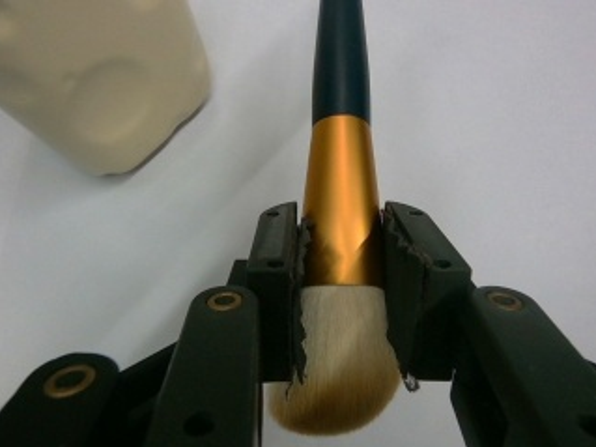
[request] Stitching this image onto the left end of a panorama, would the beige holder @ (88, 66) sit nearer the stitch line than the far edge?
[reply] No.
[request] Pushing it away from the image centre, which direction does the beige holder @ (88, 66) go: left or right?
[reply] Left.
